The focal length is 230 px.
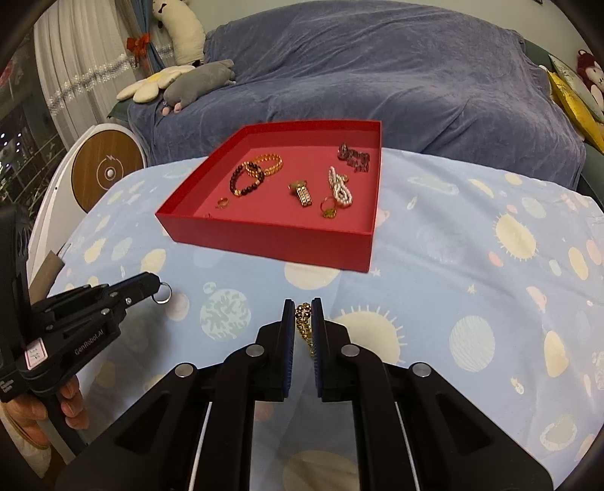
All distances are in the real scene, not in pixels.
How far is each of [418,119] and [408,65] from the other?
0.440 m

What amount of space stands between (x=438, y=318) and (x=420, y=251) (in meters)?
0.069

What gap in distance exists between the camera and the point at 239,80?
1073 millimetres

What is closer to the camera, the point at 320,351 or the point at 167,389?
the point at 167,389

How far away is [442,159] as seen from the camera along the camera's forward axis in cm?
29.7

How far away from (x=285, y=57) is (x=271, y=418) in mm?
1352

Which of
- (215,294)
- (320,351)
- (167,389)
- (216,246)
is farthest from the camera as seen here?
(216,246)

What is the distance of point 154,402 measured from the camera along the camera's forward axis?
47 mm

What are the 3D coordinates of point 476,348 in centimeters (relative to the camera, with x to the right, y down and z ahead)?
(13.9, 8.2, 13.3)

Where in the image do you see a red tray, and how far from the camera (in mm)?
(264, 238), 202 mm

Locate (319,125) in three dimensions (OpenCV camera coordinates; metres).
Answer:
(0.028, -0.192, 0.337)

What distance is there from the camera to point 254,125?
36.7 centimetres

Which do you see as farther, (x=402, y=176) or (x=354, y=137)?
(x=354, y=137)

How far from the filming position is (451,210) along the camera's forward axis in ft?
0.744

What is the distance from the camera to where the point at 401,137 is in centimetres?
65.9

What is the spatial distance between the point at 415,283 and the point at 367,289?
0.044 metres

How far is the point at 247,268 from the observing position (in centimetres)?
22.3

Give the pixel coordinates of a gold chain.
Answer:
(304, 325)

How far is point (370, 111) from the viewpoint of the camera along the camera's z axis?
0.651m
